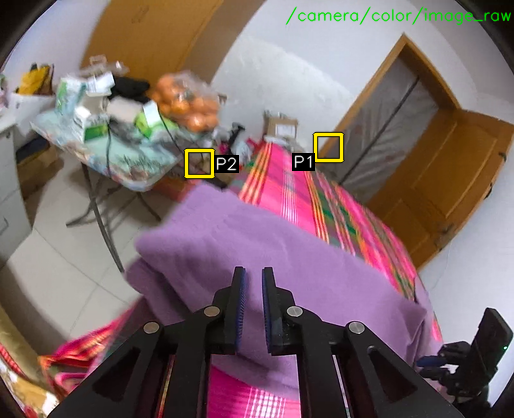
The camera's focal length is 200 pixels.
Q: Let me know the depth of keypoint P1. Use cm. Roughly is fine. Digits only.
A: 134
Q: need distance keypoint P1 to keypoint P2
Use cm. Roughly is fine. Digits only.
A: 94
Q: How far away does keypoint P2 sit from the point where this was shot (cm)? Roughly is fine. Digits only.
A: 119
